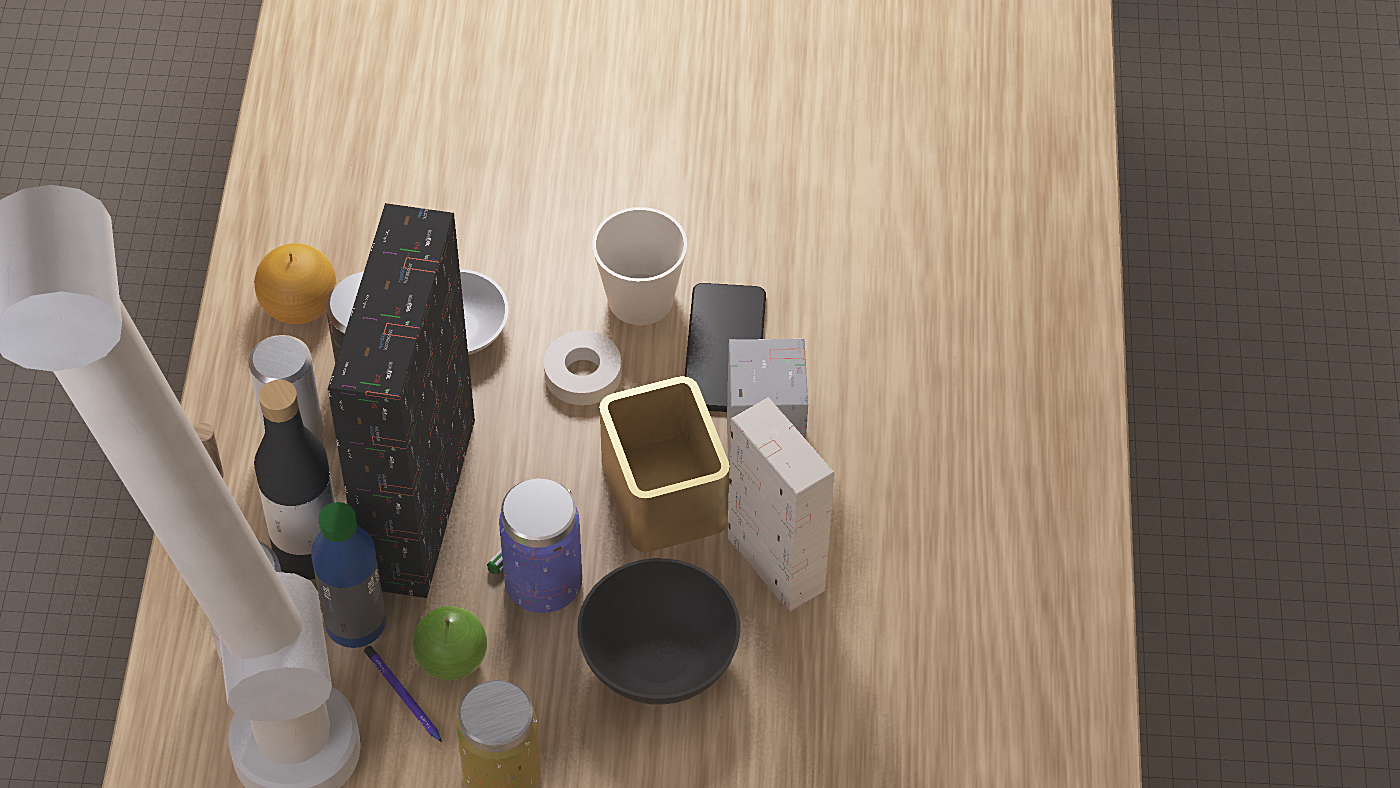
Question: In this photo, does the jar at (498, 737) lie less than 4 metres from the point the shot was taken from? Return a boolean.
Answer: true

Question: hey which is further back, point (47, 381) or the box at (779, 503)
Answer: Point (47, 381) is the more distant one.

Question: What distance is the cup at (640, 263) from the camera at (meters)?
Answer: That's 2.60 metres.

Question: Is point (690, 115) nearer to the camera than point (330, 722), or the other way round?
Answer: Going with point (330, 722).

